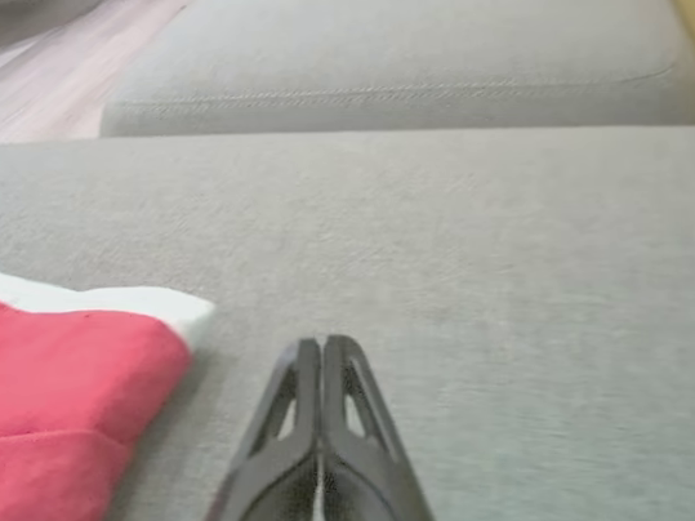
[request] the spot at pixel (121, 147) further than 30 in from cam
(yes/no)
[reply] no
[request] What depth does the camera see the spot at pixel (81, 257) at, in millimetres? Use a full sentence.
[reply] The spot at pixel (81, 257) is at a depth of 310 mm.
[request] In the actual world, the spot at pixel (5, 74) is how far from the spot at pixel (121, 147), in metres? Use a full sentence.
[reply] In the real scene, the spot at pixel (5, 74) and the spot at pixel (121, 147) are separated by 1.642 m, point to point.
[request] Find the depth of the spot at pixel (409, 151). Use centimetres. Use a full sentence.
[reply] The camera is separated from the spot at pixel (409, 151) by 37.1 cm.
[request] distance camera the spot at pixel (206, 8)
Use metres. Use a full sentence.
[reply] The range from the camera to the spot at pixel (206, 8) is 0.718 m.
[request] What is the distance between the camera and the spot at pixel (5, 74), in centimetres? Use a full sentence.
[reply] In this image, the depth of the spot at pixel (5, 74) is roughly 179.0 cm.
